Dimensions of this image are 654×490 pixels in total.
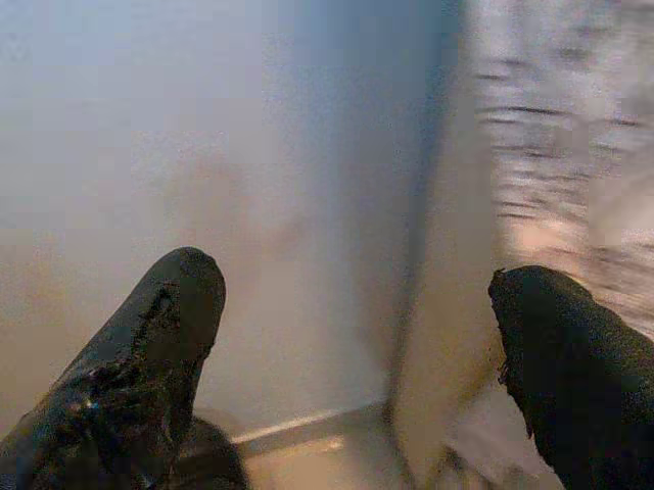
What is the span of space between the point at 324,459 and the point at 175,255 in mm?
845

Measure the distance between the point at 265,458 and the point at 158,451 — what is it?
2.801ft

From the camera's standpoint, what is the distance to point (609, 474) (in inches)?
2.51

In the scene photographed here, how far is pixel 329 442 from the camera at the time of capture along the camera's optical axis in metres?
0.837

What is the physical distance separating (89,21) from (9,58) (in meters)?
0.053

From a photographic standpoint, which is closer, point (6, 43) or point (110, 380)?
point (110, 380)

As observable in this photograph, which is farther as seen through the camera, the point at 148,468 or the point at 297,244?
the point at 297,244

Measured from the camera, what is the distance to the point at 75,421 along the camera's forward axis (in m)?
0.054

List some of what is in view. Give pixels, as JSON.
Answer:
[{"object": "blanket", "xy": [562, 134]}]

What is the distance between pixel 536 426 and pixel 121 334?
7.8cm

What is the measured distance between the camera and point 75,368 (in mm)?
61

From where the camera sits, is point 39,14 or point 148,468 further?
point 39,14

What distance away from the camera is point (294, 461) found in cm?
81.6

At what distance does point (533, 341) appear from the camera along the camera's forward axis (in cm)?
8.4

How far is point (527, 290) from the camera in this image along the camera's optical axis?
88 millimetres

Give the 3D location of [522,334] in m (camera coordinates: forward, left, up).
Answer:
(0.088, -0.042, -0.019)

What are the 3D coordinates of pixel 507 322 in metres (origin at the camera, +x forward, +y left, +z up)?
(0.094, -0.041, -0.018)

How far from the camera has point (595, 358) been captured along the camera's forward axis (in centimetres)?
6.8
